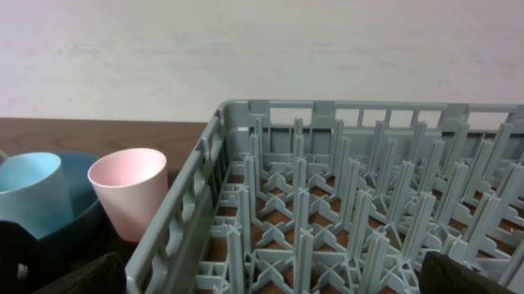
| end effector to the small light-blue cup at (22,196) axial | 16 centimeters. |
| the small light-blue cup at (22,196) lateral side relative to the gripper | Left. |
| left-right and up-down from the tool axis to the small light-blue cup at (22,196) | Left by 22 centimeters, down by 7 centimeters. |
